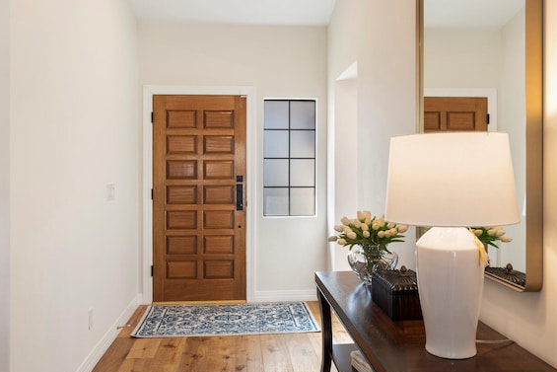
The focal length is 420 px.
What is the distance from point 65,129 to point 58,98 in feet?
0.57

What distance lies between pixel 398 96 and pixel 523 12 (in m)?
1.03

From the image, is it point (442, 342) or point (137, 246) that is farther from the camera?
point (137, 246)

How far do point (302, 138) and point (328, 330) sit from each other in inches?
96.4

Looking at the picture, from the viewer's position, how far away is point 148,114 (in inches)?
158

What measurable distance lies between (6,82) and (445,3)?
1770 millimetres

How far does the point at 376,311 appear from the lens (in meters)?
1.49

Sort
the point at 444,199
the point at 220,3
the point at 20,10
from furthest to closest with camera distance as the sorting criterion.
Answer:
the point at 220,3
the point at 20,10
the point at 444,199

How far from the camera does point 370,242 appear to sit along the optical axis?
68.3 inches

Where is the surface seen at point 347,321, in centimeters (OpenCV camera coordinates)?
(23, 45, 141)

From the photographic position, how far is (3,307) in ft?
5.46

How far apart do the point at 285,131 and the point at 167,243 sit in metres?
1.57

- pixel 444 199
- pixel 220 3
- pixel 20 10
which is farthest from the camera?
pixel 220 3

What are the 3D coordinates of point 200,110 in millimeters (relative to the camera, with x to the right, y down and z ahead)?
(-739, -719, 4037)

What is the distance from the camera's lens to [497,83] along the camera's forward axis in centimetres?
136

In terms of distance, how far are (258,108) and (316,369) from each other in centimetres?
243

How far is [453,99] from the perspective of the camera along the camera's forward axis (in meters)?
1.62

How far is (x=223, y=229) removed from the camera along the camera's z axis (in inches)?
160

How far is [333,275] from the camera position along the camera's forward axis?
2.04 meters

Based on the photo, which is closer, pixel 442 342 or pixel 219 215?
pixel 442 342

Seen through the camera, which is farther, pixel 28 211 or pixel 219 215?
pixel 219 215

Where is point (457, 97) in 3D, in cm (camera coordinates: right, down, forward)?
(67, -33, 159)

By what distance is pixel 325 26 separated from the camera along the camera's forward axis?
4.13 meters
